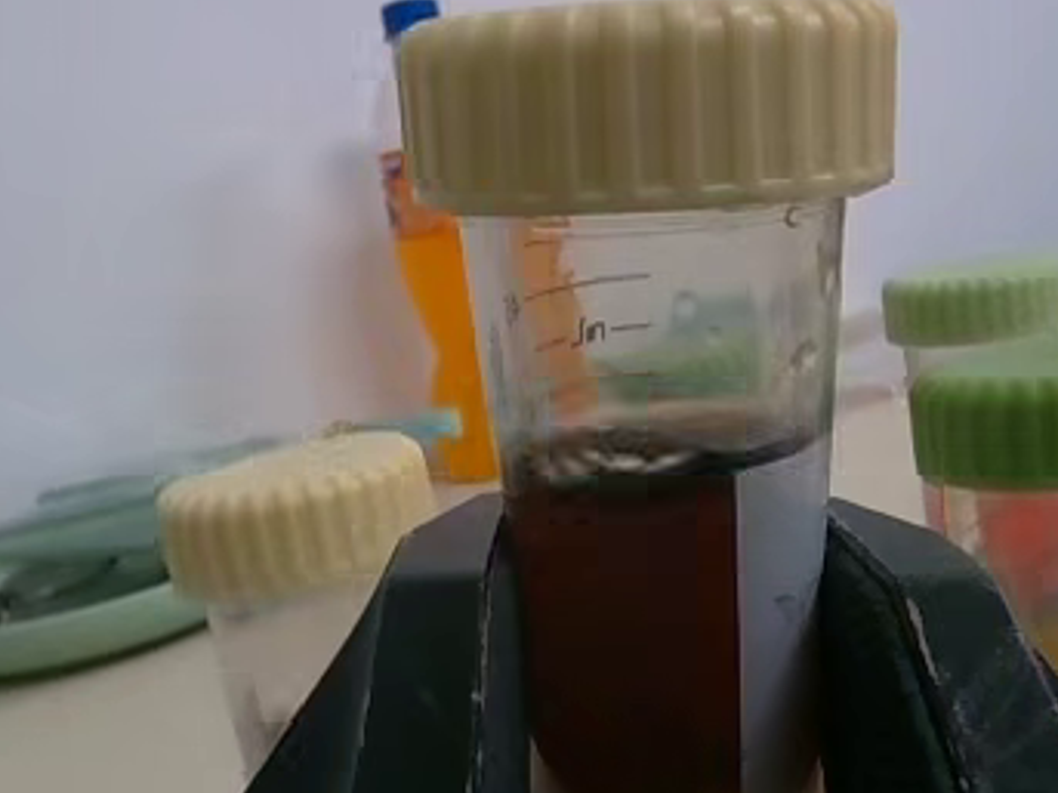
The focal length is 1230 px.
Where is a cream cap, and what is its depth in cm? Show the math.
Pixel: (729, 100)
Endpoints: (406, 120), (892, 91)
Size in the image = √((892 - 406)² + (120 - 91)²) = 487 px
Real size ≈ 3.1 cm
Distance = focal length · real size / size in the image = 1230 · 3.1 / 487 = 7.8 cm
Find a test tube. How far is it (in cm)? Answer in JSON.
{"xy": [683, 146], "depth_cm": 7.2}
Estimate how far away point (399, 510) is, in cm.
15.9
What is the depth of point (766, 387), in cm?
7.9
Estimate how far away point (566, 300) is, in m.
0.08
